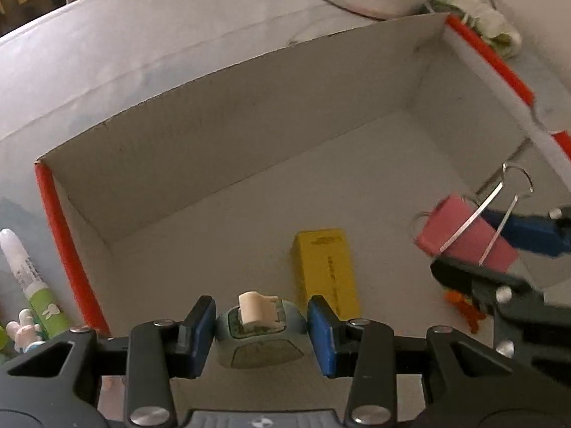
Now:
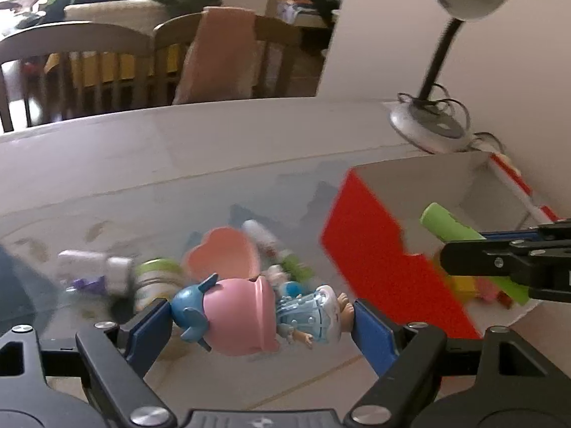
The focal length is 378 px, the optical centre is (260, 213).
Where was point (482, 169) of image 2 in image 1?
[432, 47]
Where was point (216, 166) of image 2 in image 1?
out of view
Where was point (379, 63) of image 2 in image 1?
out of view
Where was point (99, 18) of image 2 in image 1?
out of view
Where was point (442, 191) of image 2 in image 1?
[350, 100]
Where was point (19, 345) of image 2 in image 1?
on the gripper
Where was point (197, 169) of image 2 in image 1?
out of view
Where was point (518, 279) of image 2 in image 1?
moved
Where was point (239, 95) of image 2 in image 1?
out of view
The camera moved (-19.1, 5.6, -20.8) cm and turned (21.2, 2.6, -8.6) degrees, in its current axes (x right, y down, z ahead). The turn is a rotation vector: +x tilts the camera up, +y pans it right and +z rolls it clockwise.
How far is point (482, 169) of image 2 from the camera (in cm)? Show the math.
In image 1: (432, 47)
Lens distortion: too large to triangulate
Depth ≈ 47.3 cm
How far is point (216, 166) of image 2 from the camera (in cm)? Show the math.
In image 1: out of view, so can't triangulate
Depth ≈ 49.1 cm
